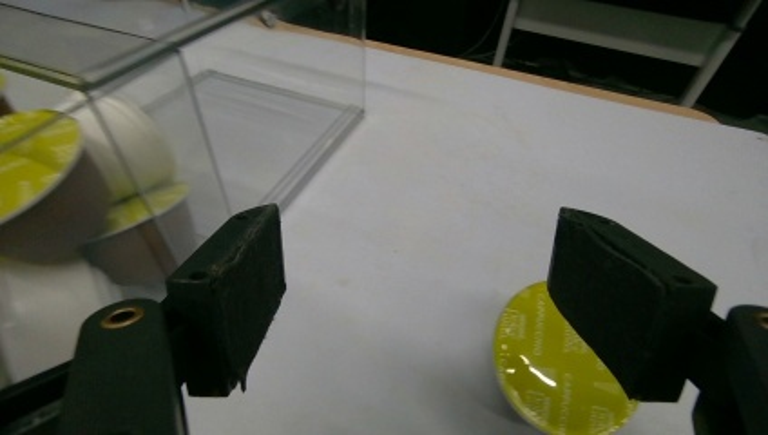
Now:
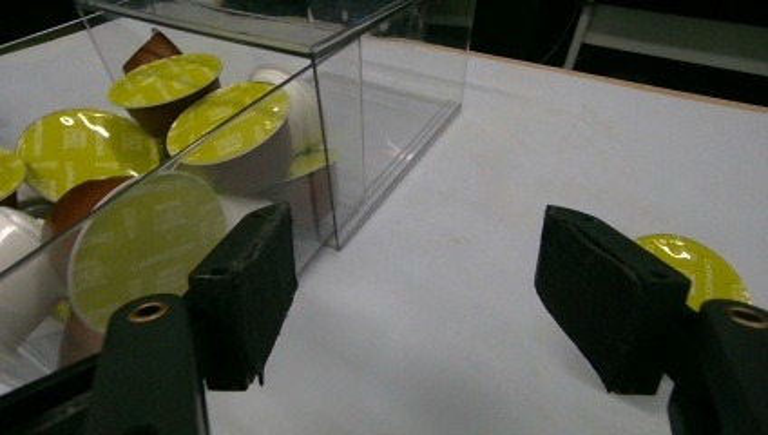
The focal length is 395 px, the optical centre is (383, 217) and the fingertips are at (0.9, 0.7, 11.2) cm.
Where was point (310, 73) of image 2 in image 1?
[92, 107]
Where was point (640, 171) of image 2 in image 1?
[548, 182]
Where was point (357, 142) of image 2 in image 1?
[212, 171]
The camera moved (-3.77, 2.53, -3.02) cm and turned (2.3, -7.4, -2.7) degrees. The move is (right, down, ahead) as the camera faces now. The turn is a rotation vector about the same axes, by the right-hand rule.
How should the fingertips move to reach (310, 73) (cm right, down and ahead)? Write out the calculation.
Match in image 1: (92, 107)
Lens distortion: small
Without the rotation = (92, 107) rotated by (-2.3, 7.4, 2.7) degrees = (171, 121)
Shift in x = 171 - 310 = -139 px
Pixels from centre = 171 - 383 = -212 px
Depth = (focal length * move right - pixels from centre * move ahead) / shift = (395 * (-3.77) - (-212) * (-3.02)) / (-139) = (-1489.15 - 640.24) / (-139) = -2129.39 / (-139) = 15.3 cm
Right of the camera = (x - centre x) * depth / focal length = (310 - 383) * 15.3 / 395 = -2.8 cm
Down from the camera = (y - centre y) * depth / focal length = (73 - 217) * 15.3 / 395 = -5.6 cm
Offset = (right, down, depth) - fingertips = (-2.8, -5.6, 15.3) - (0.9, 0.7, 11.2) = (-3.7, -6.3, 4.1) cm
Would closing now pinch that exact spot? no
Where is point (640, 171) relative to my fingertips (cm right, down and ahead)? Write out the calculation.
Match in image 1: (548, 182)
Lens distortion: small
Without the rotation = (548, 182) rotated by (-2.3, 7.4, 2.7) degrees = (612, 206)
Shift in y = 206 - 171 = 35 px
Pixels from centre = 206 - 217 = -11 px
Depth = (focal length * move down - pixels from centre * move ahead) / shift = (395 * 2.53 - (-11) * (-3.02)) / 35 = (999.35 - 33.22) / 35 = 966.13 / 35 = 27.6 cm
Right of the camera = (x - centre x) * depth / focal length = (640 - 383) * 27.6 / 395 = 18.0 cm
Down from the camera = (y - centre y) * depth / focal length = (171 - 217) * 27.6 / 395 = -3.2 cm
Offset = (right, down, depth) - fingertips = (18.0, -3.2, 27.6) - (0.9, 0.7, 11.2) = (17.1, -3.9, 16.4) cm
Would closing now pinch that exact spot? no
